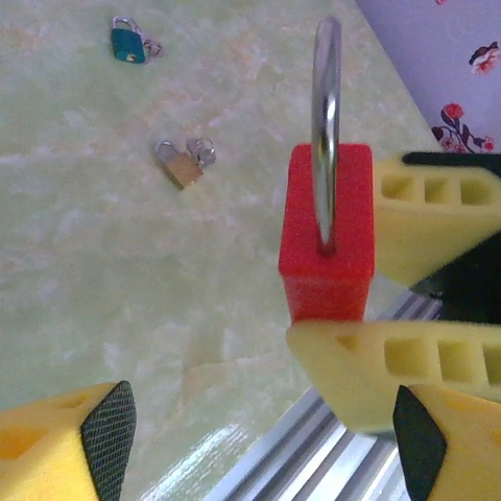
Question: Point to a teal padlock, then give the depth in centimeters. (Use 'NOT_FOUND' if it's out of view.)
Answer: (x=127, y=42), 34.3 centimeters

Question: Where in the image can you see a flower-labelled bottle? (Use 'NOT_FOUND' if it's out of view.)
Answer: NOT_FOUND

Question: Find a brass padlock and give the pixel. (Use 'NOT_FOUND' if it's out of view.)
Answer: (x=177, y=165)

